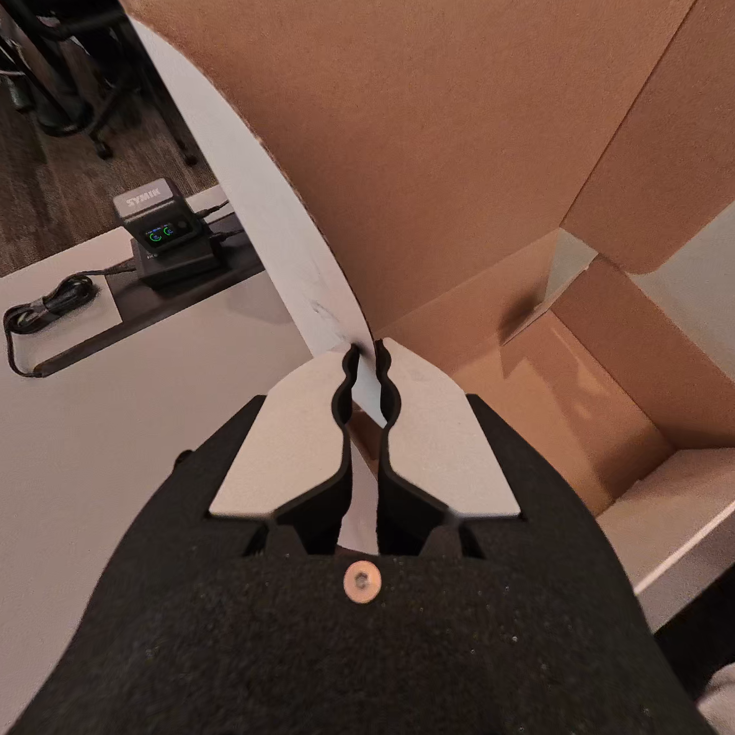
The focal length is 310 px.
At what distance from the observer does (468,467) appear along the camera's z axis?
7.2 centimetres

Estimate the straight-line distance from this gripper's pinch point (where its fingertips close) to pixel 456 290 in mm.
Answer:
166

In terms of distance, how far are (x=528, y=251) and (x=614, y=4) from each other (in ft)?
0.55

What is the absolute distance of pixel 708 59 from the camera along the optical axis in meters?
0.17

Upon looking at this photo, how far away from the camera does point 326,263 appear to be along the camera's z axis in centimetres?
10.2

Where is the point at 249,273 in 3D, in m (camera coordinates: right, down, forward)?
(-0.165, -0.132, 0.432)

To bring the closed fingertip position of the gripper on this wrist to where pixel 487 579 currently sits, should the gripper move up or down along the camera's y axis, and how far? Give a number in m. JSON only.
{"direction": "down", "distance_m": 0.044}

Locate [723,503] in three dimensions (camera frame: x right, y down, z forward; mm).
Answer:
(282, 108, 244)

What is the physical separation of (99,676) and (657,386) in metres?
0.46

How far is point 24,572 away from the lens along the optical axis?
321mm

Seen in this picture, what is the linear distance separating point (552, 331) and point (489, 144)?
299 mm

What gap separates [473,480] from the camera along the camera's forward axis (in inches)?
2.72

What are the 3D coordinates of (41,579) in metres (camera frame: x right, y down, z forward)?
(-0.338, 0.219, 0.319)

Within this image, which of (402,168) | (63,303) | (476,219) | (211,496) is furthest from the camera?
(63,303)

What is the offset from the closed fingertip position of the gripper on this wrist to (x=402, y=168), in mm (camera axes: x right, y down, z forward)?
(18, -86, 6)

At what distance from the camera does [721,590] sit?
1.234ft

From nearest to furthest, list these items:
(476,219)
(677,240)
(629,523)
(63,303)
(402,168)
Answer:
(402,168) < (476,219) < (677,240) < (629,523) < (63,303)

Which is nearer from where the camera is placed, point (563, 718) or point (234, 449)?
point (563, 718)

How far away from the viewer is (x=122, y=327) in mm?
407

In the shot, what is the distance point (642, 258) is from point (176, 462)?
501mm

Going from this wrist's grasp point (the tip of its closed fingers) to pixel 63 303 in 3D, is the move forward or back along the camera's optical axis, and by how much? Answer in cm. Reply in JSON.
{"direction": "forward", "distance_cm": 25.2}

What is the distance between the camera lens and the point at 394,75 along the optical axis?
116 millimetres

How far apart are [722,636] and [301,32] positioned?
655mm

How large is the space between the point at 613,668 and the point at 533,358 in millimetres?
392

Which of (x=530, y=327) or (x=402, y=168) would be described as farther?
(x=530, y=327)

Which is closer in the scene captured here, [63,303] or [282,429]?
[282,429]

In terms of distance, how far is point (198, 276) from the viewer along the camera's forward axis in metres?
0.43
